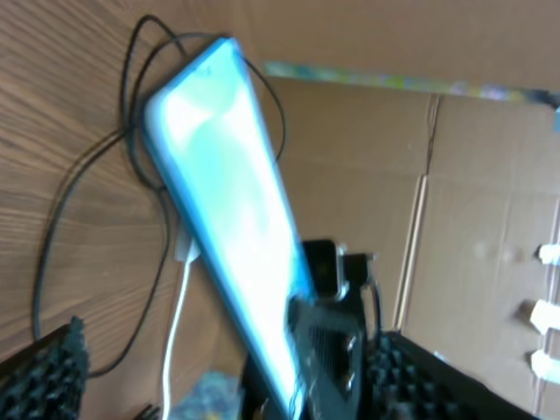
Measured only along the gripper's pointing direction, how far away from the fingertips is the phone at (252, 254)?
Approx. 50 mm
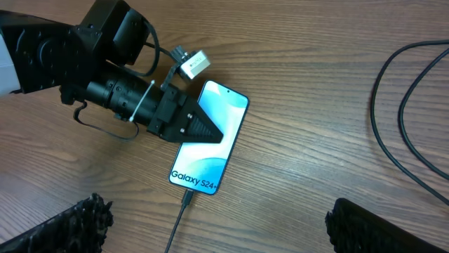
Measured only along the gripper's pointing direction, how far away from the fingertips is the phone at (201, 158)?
Approx. 225 mm
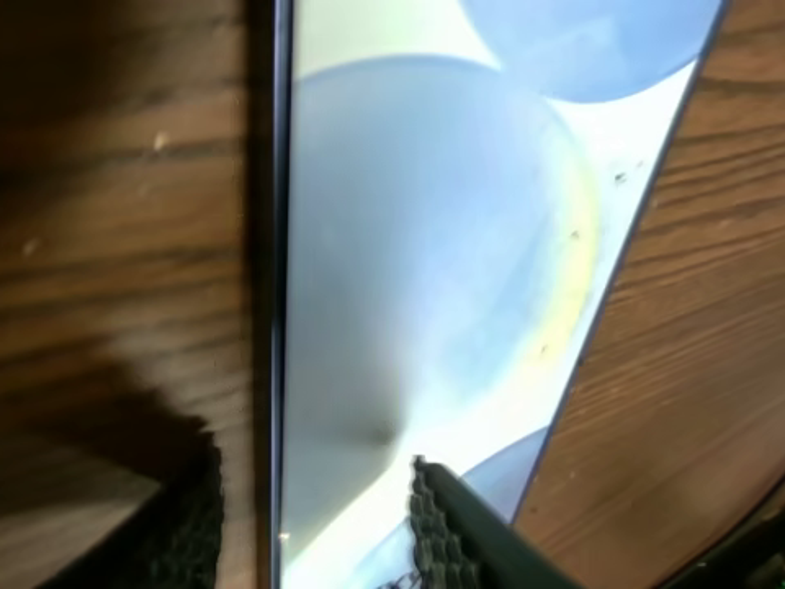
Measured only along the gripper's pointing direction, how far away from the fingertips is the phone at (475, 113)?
Approx. 11 mm
